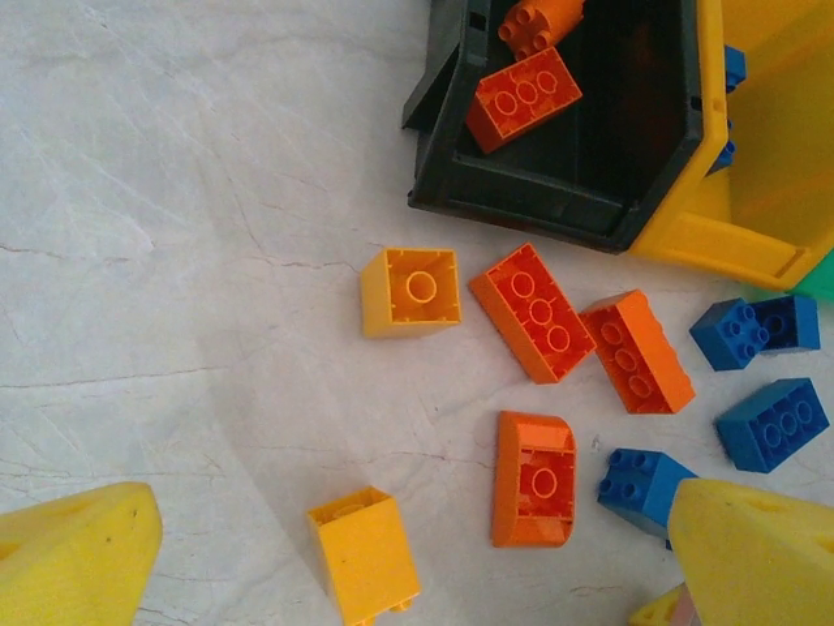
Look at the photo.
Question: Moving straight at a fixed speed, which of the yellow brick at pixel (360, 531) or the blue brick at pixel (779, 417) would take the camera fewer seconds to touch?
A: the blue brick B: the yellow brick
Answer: B

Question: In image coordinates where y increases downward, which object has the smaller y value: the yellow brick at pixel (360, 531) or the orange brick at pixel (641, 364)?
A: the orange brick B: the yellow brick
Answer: A

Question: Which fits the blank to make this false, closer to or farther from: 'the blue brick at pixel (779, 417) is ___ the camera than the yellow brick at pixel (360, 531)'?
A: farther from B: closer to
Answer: B

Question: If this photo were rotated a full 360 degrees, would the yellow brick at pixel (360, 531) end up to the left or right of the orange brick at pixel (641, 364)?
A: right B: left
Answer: B

